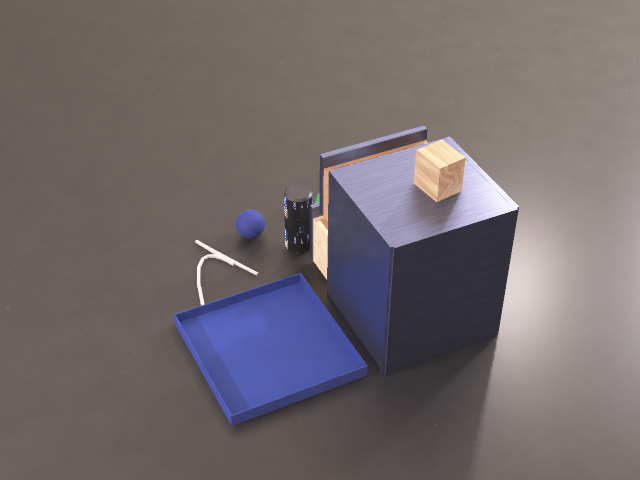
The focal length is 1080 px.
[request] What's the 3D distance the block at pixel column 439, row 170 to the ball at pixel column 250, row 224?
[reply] Approximately 1.6 ft.
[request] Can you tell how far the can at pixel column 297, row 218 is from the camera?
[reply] Approximately 6.6 ft.
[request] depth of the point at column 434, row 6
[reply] Approximately 9.3 ft.
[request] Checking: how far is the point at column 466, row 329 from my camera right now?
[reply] Approximately 6.1 ft.
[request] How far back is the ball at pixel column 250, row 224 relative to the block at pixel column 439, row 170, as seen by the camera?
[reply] Approximately 1.2 ft.
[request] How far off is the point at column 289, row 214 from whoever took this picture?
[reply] Approximately 6.6 ft.
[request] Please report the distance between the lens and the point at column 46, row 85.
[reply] Approximately 8.3 ft.
